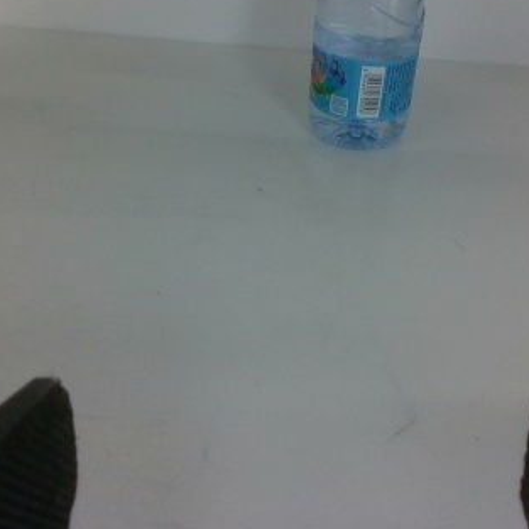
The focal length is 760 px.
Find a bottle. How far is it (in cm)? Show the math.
Position in the image: (369, 19)
Opposite edges: (314, 29), (420, 37)
Size in pixels = √((420 − 314)² + (37 − 29)²) = 106 px
True size ≈ 6.3 cm
Distance from the camera = focal length × true size / size in pixels = 760 × 6.3 / 106 = 45.2 cm
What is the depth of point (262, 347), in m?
0.33
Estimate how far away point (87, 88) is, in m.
0.54
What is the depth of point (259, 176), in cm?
44.8
